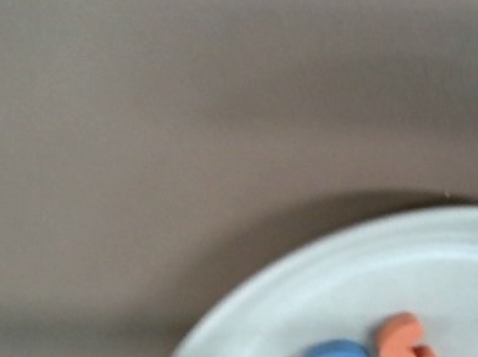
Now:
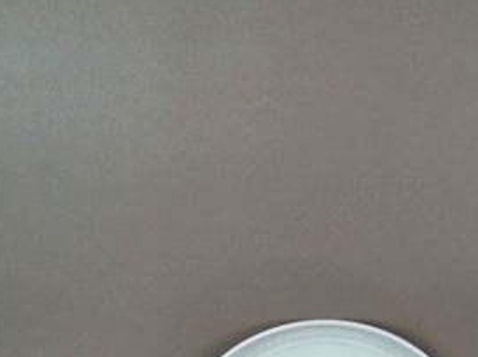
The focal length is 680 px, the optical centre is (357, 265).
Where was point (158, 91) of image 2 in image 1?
out of view
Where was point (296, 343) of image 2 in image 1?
[402, 241]
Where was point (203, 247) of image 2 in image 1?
[209, 11]
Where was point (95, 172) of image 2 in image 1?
out of view
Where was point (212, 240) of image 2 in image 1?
out of view
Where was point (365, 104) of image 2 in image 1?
out of view
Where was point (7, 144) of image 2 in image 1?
out of view
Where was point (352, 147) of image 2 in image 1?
out of view
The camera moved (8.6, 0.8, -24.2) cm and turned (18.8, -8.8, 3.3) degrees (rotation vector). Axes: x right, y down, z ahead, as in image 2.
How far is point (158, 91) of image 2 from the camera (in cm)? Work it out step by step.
In image 1: out of view, so can't triangulate
Estimated depth ≈ 41.6 cm
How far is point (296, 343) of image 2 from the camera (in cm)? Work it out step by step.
In image 1: (402, 241)
Lens distortion: small
With the camera's turn undone = (402, 241) rotated by (-18.8, 8.8, -3.3) degrees = (519, 466)
Parallax in x = 519 - 296 = 223 px
Pixels from centre = 519 - 357 = 162 px
Depth = (focal length · move right - pixels from centre · move ahead) / parallax = (680 · 8.6 - 162 · (-24.2)) / 223 = (5848 - (-3920.4)) / 223 = 9768.4 / 223 = 43.8 cm
